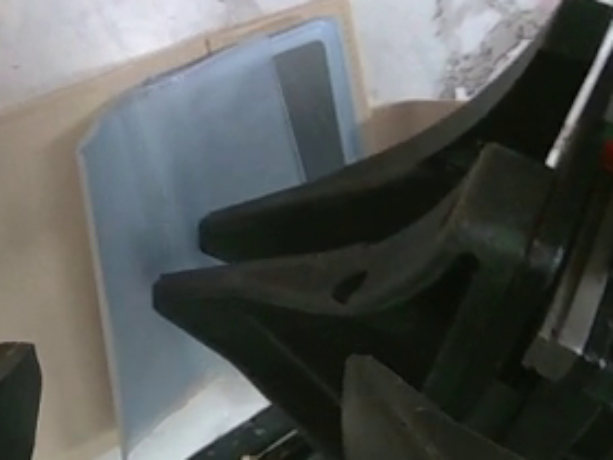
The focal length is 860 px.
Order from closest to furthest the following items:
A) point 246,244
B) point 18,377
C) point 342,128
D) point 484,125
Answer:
1. point 18,377
2. point 484,125
3. point 246,244
4. point 342,128

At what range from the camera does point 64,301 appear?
0.795 feet

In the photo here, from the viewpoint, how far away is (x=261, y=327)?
206 millimetres

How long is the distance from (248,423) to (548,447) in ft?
0.521

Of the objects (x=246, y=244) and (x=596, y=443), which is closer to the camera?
(x=596, y=443)

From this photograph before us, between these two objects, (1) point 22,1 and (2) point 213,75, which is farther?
(2) point 213,75

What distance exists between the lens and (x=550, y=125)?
0.177 metres

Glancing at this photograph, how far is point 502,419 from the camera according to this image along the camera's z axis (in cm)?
16.5

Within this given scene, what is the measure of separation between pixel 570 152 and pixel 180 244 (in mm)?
139

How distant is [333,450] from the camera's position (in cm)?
21.1

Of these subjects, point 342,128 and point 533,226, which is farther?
point 342,128

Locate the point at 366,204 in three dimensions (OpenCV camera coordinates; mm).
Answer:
(14, -6, 207)

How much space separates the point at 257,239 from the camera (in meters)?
0.234

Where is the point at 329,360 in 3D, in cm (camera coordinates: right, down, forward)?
(0.5, 3.0, 19.8)

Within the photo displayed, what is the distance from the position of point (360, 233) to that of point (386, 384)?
9.1 centimetres

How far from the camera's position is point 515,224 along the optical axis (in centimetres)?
13.7

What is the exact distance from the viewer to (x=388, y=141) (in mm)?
311

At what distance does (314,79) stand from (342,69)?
1.6cm

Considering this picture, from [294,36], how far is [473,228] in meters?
0.149

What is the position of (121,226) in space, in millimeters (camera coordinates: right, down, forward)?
(-54, -1, 246)

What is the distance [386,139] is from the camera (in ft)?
1.018

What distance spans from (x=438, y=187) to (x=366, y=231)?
0.082ft

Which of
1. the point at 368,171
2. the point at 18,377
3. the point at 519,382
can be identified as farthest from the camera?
the point at 368,171
